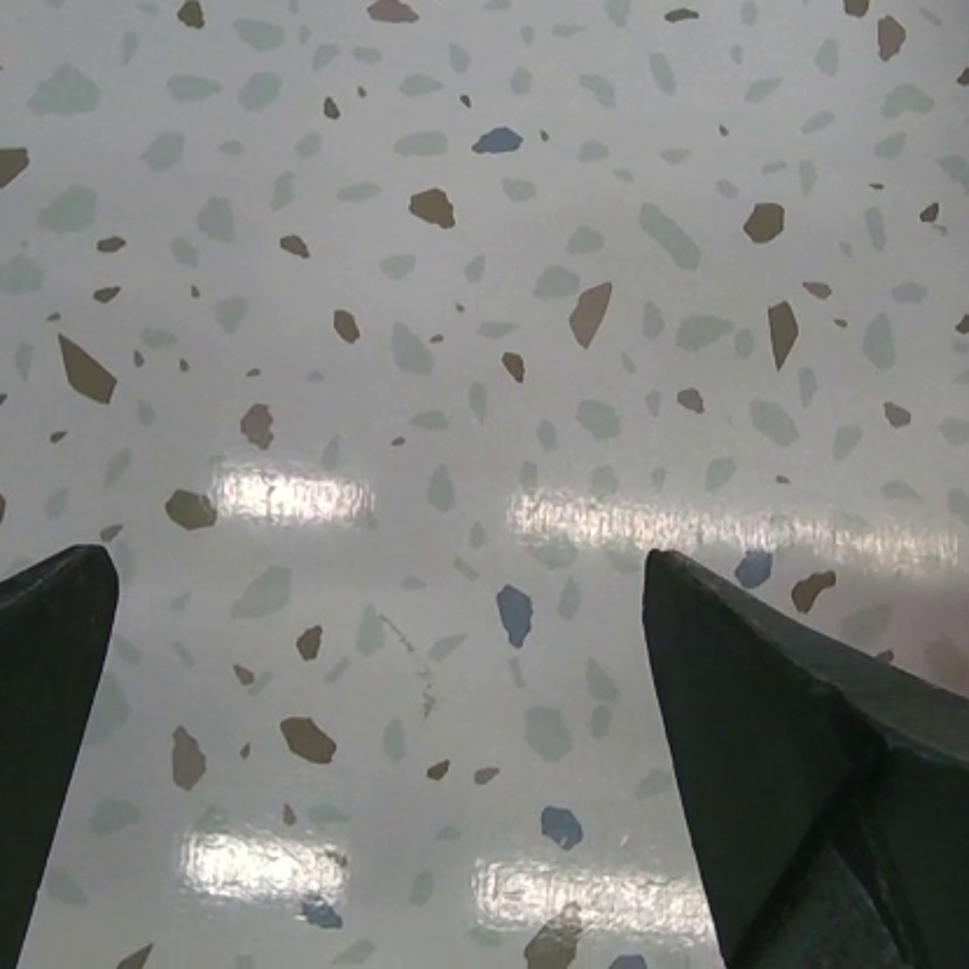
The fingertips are 184 mm off the table.
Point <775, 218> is 0 mm above the table.
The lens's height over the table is 334 mm.
